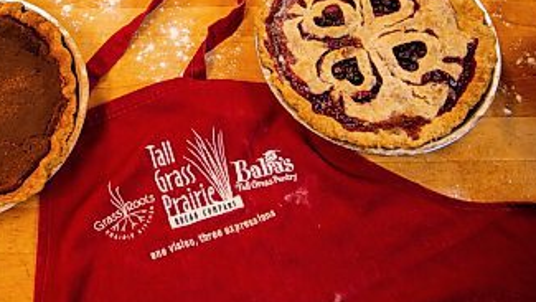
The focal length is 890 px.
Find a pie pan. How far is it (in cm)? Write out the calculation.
Position in the image: (436, 142)
Edges: (294, 116), (498, 80)
Apparent size = sqrt((498 - 294)^2 + (116 - 80)^2) = 207 px
Actual size: about 19.5 cm
Distance = focal length * actual size / apparent size = 890 * 19.5 / 207 = 83.8 cm
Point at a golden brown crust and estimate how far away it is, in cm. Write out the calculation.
Position in the image: (396, 132)
Edges: (263, 5), (485, 93)
Apparent size = sqrt((485 - 263)^2 + (93 - 5)^2) = 239 px
Actual size: about 22.9 cm
Distance = focal length * actual size / apparent size = 890 * 22.9 / 239 = 85.3 cm
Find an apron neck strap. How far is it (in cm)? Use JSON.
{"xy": [157, 0], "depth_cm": 94.0}
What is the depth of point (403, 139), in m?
0.816
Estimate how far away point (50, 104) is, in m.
0.832
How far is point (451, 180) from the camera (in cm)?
85.8
